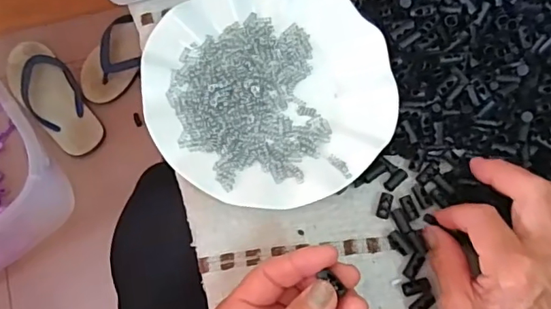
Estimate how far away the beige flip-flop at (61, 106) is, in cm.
88.8
